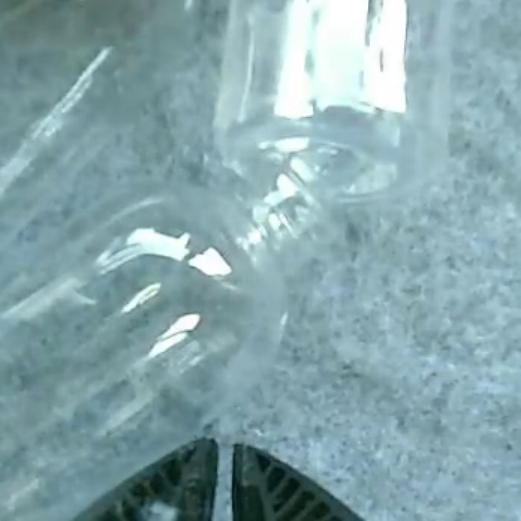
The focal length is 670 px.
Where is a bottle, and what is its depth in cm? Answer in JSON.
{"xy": [334, 83], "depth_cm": 14.4}
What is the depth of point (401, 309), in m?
0.14
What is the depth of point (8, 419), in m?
0.13
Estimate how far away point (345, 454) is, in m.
0.14
